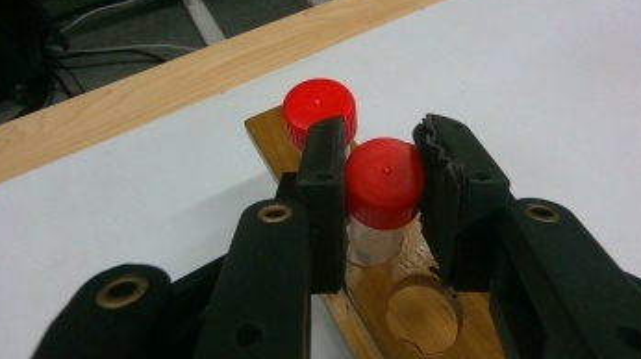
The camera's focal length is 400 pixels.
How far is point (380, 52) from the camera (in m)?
0.335
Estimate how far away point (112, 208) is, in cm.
24.9
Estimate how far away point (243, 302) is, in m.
0.052
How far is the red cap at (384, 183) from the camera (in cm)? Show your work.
Physical span ≈ 2.0 cm
Edges: (384, 139), (384, 228)
Span in the image = 228 − 139 = 89 px
Distance from the camera = focal length × physical span ÷ span in the image = 400 × 2.0 ÷ 89 = 9.0 cm
